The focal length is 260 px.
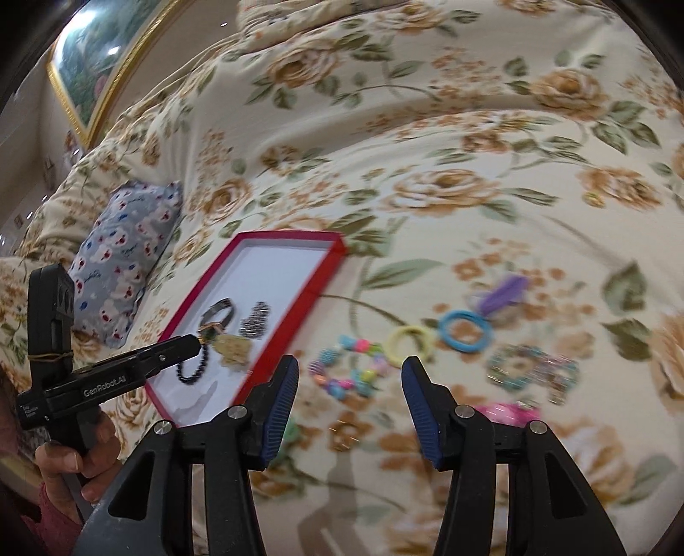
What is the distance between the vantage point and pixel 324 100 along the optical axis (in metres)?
0.46

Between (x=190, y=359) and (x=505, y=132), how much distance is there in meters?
0.61

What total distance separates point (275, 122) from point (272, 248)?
1.161 feet

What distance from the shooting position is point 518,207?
0.23m

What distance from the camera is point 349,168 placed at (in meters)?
0.46

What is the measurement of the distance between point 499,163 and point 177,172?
0.88 metres

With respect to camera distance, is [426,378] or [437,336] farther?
[437,336]

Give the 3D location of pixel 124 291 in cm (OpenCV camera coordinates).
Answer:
(-61.1, -0.4, 53.1)

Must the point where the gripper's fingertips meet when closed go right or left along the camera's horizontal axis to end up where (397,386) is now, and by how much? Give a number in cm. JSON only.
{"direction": "right", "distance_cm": 3.6}

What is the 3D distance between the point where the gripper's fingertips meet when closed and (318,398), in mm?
90

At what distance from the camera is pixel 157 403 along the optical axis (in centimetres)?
24.6

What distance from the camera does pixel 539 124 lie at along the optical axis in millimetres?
311

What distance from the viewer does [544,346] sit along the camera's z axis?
149 mm

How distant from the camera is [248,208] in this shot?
1.856 feet

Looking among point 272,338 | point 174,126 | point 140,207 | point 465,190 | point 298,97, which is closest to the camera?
point 272,338

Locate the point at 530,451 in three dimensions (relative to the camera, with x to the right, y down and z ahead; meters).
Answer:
(0.054, 0.047, 0.053)

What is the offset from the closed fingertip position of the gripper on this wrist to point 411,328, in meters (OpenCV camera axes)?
(0.051, -0.008, 0.079)

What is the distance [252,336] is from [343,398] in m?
0.14

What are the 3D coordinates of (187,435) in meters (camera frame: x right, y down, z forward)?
(-0.053, 0.047, 0.066)

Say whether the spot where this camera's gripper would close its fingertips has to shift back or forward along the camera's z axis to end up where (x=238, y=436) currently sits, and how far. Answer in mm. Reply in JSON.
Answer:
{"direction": "back", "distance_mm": 61}

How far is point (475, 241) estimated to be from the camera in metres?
0.24

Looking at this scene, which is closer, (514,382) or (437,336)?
(514,382)

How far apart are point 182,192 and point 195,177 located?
0.11m

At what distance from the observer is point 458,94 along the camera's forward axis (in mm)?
376

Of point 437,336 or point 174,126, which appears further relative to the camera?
point 174,126

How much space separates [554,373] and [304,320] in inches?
9.21

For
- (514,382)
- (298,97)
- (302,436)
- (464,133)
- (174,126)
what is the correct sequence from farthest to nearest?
(174,126) > (298,97) > (464,133) > (302,436) > (514,382)
